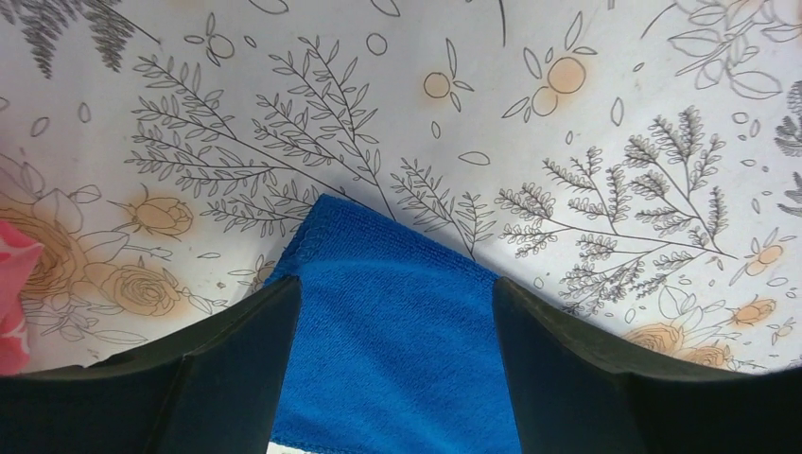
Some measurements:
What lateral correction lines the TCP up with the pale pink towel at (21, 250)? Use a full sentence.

The off-center distance of the pale pink towel at (21, 250) from the gripper centerline is 0.110 metres to the left.

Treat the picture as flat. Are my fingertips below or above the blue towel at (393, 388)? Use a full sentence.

The fingertips appear above the blue towel at (393, 388) in the picture.

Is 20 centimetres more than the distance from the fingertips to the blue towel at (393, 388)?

yes

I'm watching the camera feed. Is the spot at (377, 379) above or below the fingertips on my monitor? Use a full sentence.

The spot at (377, 379) appears below the fingertips in the photo.

